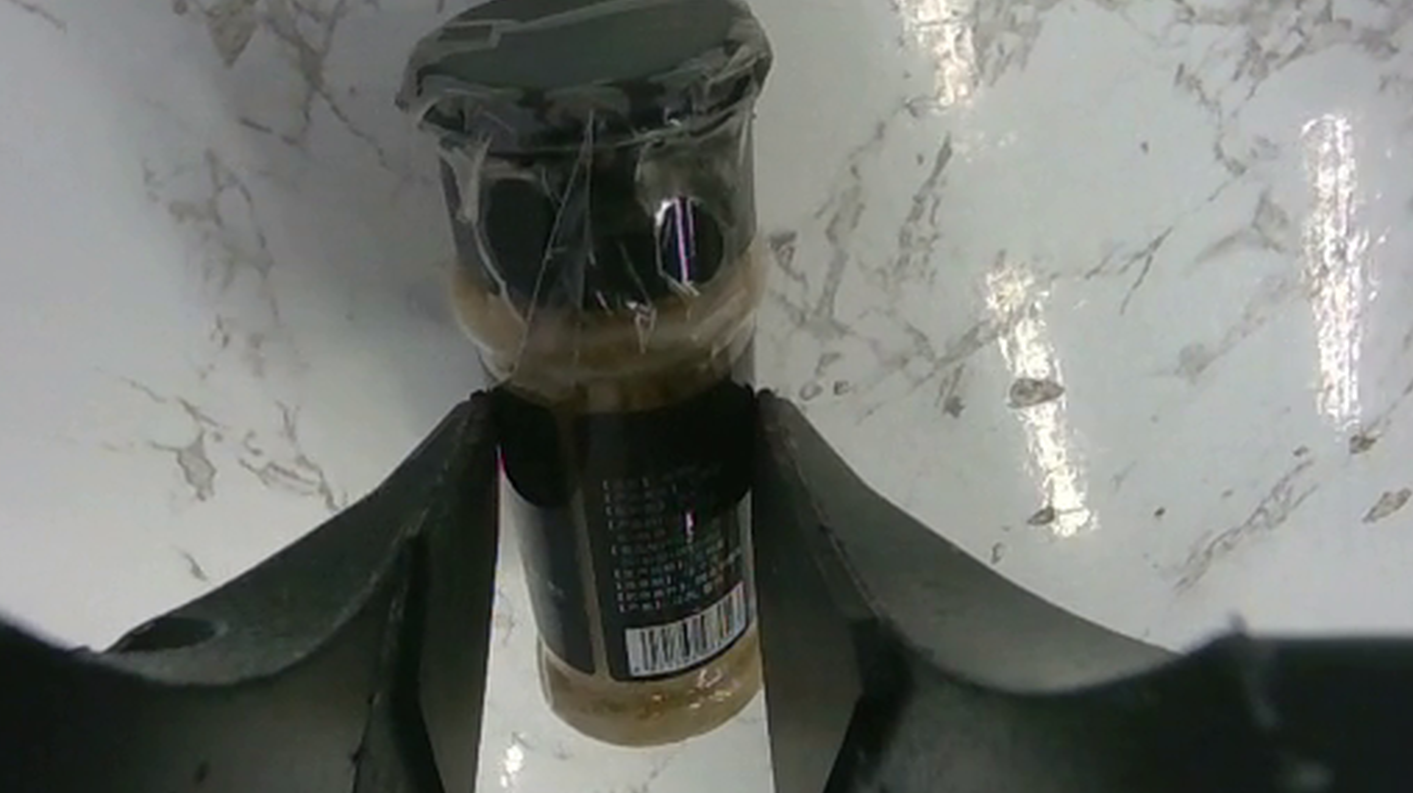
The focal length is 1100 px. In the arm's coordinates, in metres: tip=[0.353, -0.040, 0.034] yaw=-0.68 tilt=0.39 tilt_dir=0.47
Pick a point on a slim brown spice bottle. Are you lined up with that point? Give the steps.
Slim brown spice bottle: pixel (588, 107)
Spot straight below the gripper: (626, 421)
Offset right in the image ≈ -0.005 m
Offset up in the image ≈ 0.051 m
Image right, in the arm's axes = (cos(yaw), sin(yaw)) = (cos(-0.68), sin(-0.68)) = (0.778, -0.629)
Image up, in the arm's axes = (-sin(yaw), cos(yaw)) = (0.629, 0.778)
Move = offset right × image right + offset up × image up = -0.005 × (0.778, -0.629) + 0.051 × (0.629, 0.778) = (0.028, 0.043) m
New position = tip + move = (0.353, -0.040) + (0.028, 0.043) = (0.381, 0.003) m
Length of the move = √(0.028² + 0.043²) = 0.051 m
Lined up (within 0.02 m)? 0.051 ≥ 0.02, so no
